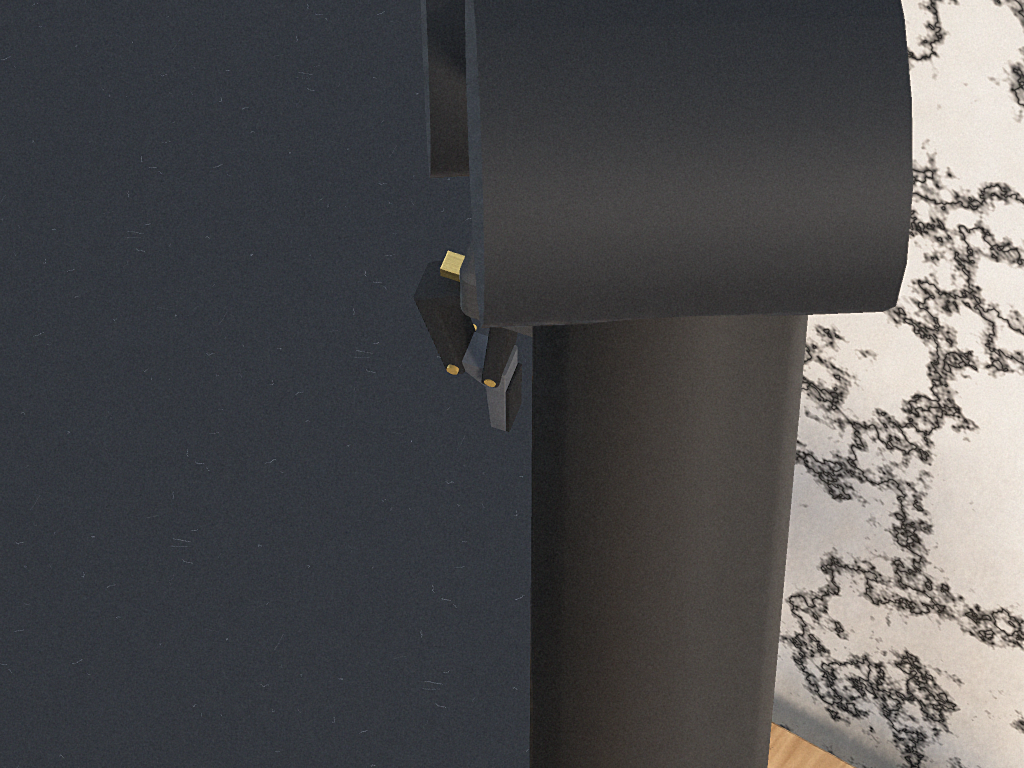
how far away is the spot at pixel (807, 468) from the camera in this shot
Give it in centimeters. No need to be exact.
126cm
Measure the straight-line distance from the spot at pixel (475, 670) to the spot at pixel (807, 468). Give it in centimeters. No need to be exact.
115cm
please estimate depth for the spot at pixel (952, 630)
Give it in centimeters. No need to be exact.
127cm
I want to know how far the spot at pixel (475, 670) is from the camera. Give it in centimeters. No need to be exact.
238cm
Tell me how far into the scene the spot at pixel (583, 20) sits, measured from the camera. Give it in centimeters. No need to be exact.
67cm
Depth to the spot at pixel (461, 58), please. Give it in centimeters. No need to be exact.
93cm
Please tell me the depth of the spot at pixel (595, 207) as seen from the camera. Give it in centimeters. No need to be exact.
67cm
The spot at pixel (762, 423): less than 39cm from camera? Yes or no?
no
